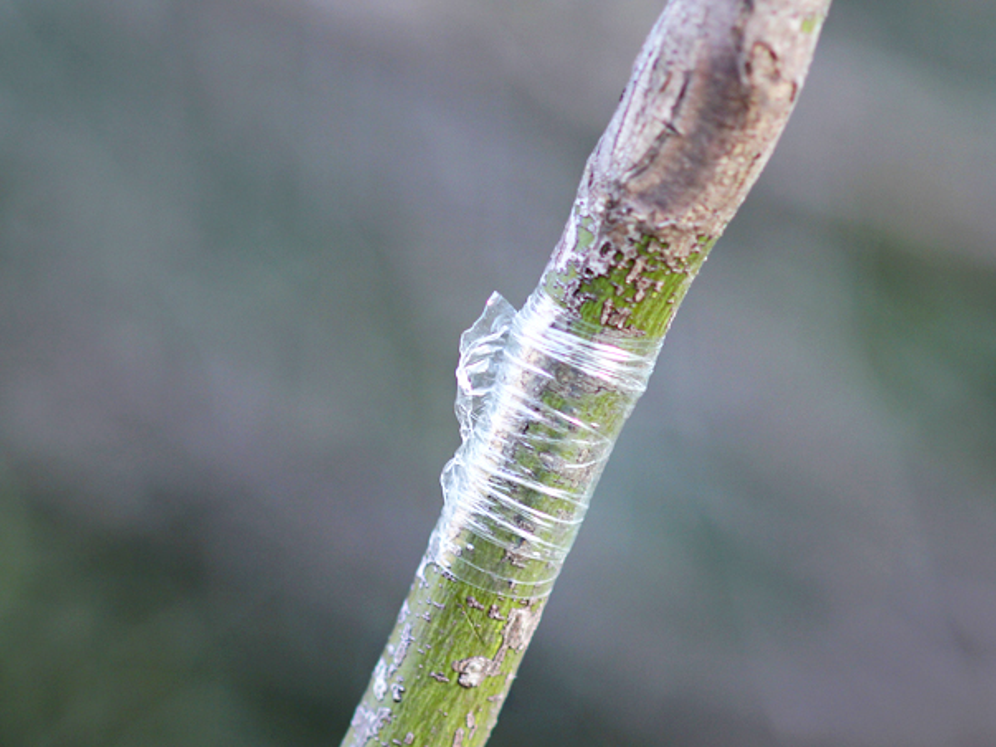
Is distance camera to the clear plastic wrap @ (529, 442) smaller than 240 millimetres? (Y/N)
Y.
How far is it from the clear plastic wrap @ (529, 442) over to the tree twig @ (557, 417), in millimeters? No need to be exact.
4 millimetres.
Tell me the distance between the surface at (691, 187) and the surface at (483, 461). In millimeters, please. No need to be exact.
36 millimetres.
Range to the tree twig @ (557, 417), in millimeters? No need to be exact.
101 millimetres.
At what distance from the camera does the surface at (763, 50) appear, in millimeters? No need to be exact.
78 millimetres.
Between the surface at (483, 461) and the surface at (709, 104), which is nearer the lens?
The surface at (709, 104).
